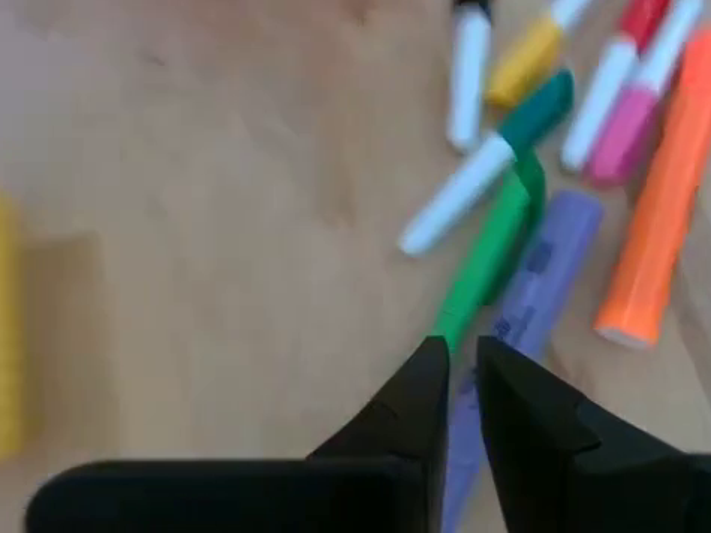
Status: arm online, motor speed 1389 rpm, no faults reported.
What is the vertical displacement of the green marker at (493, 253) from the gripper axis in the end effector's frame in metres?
up by 0.006
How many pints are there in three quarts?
6 pints
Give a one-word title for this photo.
Markers
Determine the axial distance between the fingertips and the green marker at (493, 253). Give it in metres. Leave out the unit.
0.055
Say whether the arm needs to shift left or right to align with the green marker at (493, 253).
right
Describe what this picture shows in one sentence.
A black gripper is over a pale wooden surface with colourful markers scattered on it, and part of a yellow object shows at the left edge.
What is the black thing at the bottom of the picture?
The gripper's jaws
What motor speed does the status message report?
1389 rpm
